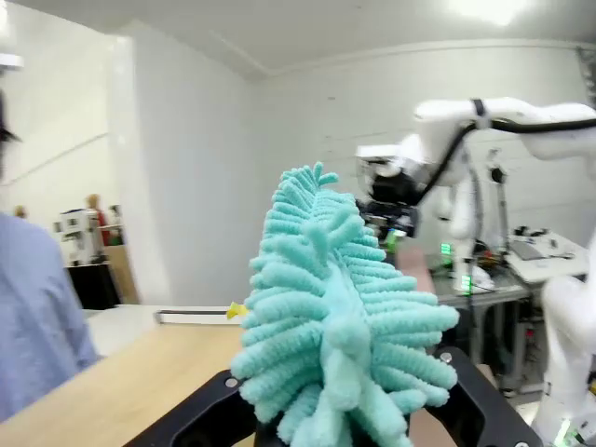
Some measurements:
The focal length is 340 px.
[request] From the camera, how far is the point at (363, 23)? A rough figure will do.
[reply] It's roughly 241 centimetres from the lens.
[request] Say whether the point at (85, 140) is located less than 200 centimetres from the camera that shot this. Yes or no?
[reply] No.
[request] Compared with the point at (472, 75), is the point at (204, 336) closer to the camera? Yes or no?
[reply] Yes.
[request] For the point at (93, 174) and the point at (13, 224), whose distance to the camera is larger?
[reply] The point at (93, 174), by depth.
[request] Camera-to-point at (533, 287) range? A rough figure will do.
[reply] 144 centimetres or so.
